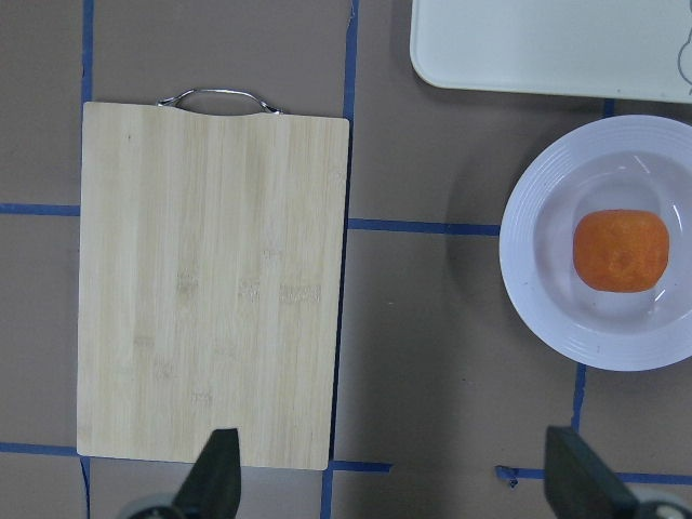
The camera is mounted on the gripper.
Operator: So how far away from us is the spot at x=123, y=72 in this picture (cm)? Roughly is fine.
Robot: It's 46 cm away.
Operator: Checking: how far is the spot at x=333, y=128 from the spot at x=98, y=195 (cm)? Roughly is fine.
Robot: I get 22 cm.
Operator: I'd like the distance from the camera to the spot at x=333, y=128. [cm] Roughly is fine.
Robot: 45 cm from the camera.
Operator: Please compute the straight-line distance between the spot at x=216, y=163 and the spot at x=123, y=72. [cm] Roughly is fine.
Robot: Around 12 cm, point to point.
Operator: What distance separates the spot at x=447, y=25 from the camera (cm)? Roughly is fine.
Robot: 45 cm or so.
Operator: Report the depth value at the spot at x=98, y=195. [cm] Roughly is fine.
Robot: The camera is 45 cm from the spot at x=98, y=195.
